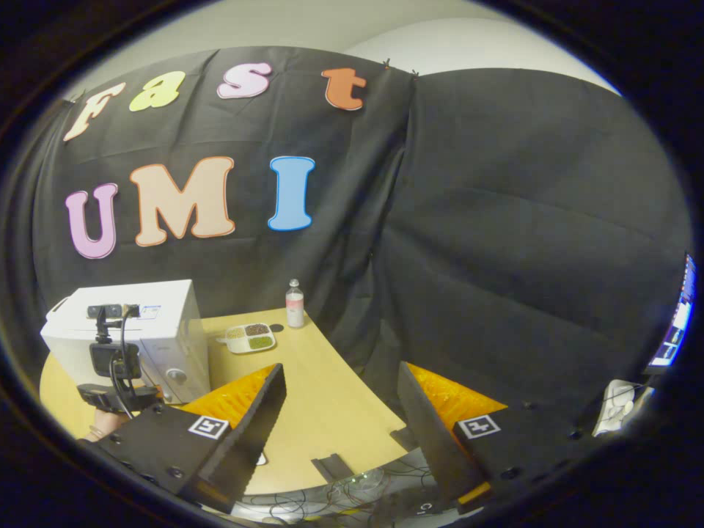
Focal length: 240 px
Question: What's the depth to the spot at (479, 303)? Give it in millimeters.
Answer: 606

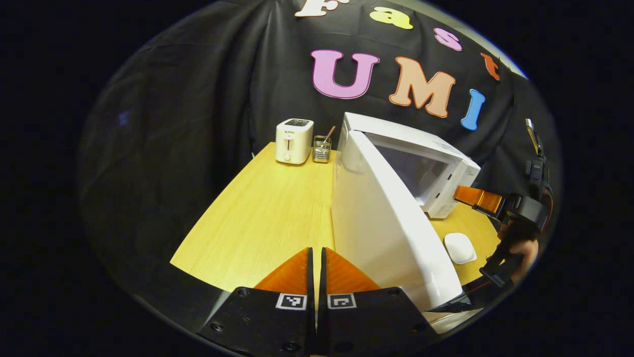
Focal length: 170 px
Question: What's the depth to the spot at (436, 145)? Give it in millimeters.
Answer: 350

